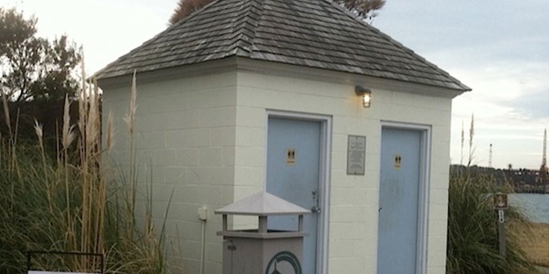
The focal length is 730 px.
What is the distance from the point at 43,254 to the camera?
6.60 metres

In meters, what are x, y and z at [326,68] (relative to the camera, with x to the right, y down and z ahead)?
(0.59, -0.78, 8.31)

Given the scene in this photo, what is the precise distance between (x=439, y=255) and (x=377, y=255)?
1.14 m

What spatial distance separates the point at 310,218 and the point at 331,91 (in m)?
1.51

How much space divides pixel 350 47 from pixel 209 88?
2038 mm

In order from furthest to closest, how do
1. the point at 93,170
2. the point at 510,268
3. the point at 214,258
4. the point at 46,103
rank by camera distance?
the point at 46,103
the point at 510,268
the point at 214,258
the point at 93,170

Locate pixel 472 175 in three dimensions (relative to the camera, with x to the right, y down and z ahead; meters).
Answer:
(3.42, 0.67, 12.66)

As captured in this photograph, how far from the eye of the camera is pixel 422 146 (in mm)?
9718

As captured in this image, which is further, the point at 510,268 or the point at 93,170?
the point at 510,268

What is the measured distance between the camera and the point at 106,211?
22.8 feet

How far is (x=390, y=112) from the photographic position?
30.2 ft

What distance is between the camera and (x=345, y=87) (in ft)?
28.6

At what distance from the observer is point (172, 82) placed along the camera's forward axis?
8.73 m

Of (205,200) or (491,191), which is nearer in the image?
(205,200)

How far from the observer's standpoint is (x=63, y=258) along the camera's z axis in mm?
6457

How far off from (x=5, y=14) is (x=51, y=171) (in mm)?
11431

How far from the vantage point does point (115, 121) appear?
9.67 metres

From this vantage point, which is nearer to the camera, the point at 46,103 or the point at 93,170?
the point at 93,170

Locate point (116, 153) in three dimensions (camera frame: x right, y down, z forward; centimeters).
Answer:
(-208, 22, 962)

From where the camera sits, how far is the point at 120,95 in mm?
9564

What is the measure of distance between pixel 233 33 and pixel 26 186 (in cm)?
275

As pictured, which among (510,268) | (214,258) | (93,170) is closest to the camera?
(93,170)

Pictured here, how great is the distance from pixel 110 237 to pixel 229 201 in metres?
1.40
